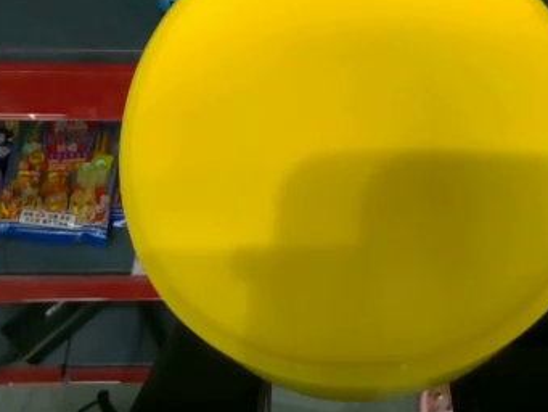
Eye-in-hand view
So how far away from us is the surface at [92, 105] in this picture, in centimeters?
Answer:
The camera is 38.2 centimetres from the surface at [92, 105].
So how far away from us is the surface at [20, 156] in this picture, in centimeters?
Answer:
The camera is 79.3 centimetres from the surface at [20, 156].
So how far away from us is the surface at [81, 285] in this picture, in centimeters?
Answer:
The camera is 75.6 centimetres from the surface at [81, 285].
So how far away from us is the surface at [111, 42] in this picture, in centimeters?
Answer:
The camera is 37.4 centimetres from the surface at [111, 42].
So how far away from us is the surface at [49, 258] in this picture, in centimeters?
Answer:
The camera is 75.8 centimetres from the surface at [49, 258].
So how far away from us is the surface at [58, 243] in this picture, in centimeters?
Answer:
The camera is 76.3 centimetres from the surface at [58, 243].
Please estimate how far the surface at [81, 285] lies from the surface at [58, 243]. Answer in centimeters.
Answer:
I get 6.7 centimetres.
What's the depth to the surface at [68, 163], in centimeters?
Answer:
Roughly 78.7 centimetres.
